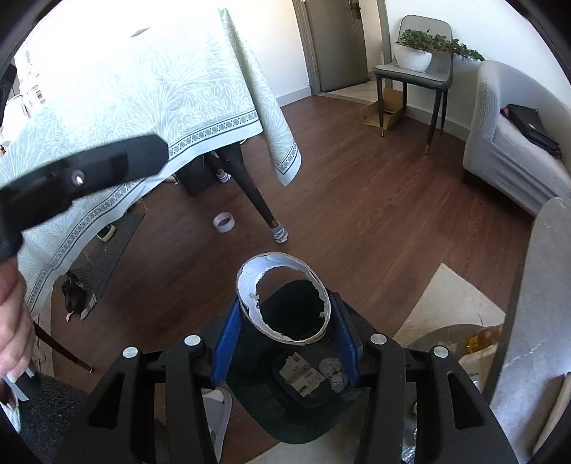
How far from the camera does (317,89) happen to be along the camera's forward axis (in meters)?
1.780

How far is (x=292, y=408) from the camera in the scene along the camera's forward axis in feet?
1.388

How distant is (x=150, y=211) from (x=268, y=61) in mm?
1498

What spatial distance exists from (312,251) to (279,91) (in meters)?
1.641

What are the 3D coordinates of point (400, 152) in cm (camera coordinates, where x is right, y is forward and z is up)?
(61.3, 98.3, 46.7)

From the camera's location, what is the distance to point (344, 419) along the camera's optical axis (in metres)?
0.377

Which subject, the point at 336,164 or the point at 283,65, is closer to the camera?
the point at 336,164

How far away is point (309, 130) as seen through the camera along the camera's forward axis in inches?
50.71

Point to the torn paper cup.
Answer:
[282, 296]

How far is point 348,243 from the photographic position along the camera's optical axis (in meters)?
0.719

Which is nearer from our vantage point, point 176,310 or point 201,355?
point 201,355

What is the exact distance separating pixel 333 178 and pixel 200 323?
0.794 m

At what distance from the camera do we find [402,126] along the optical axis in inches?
46.11

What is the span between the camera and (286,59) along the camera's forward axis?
1437mm

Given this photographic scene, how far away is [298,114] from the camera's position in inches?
59.46

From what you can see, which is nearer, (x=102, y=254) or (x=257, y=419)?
(x=257, y=419)

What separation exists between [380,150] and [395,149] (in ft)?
0.311

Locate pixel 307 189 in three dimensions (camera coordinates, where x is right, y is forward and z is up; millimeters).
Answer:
(95, 921, 219)
